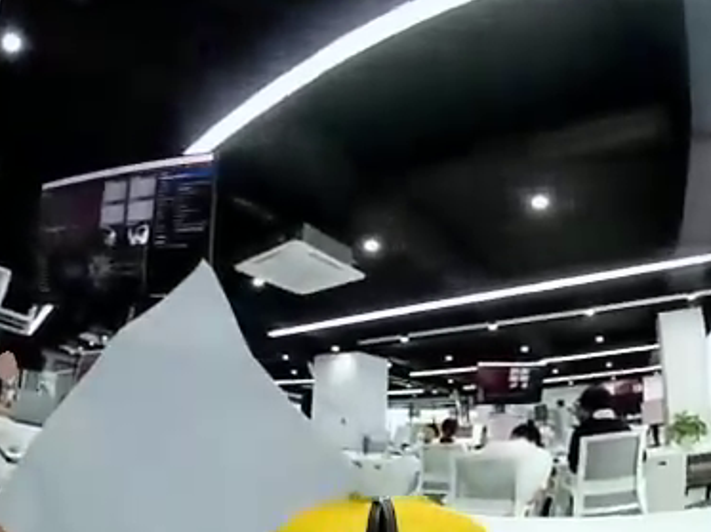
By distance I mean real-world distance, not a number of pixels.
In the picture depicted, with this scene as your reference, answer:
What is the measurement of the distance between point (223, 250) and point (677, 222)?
15.701ft

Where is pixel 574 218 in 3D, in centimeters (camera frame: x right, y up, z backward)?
(203.1, 50.1, -335.2)

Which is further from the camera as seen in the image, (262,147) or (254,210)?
(254,210)

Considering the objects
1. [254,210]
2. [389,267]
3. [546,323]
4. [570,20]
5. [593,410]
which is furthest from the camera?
[546,323]

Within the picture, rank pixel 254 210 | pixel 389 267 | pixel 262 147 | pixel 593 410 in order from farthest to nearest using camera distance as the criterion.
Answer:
pixel 389 267 > pixel 254 210 > pixel 262 147 > pixel 593 410

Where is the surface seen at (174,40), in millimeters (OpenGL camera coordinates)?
(-1093, 1388, -1972)

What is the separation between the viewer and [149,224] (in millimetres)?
870

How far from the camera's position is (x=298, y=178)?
3.22 metres

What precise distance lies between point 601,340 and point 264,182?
5541 millimetres

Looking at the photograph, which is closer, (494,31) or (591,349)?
(494,31)

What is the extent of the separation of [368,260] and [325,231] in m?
0.69

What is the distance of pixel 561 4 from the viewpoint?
1633 millimetres

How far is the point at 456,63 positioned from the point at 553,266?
9.264 ft

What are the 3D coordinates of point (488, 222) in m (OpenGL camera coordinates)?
(1.226, 0.427, -3.574)

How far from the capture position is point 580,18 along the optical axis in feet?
5.48

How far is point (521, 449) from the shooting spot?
2.06 meters

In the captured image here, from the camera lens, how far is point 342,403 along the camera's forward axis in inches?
213.64

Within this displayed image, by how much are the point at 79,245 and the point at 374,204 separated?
281.5 centimetres

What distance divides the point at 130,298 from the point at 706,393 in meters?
6.26

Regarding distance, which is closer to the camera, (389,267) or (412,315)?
(389,267)

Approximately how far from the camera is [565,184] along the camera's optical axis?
9.738 feet

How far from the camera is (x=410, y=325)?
5.42 m

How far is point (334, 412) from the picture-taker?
5.37 metres
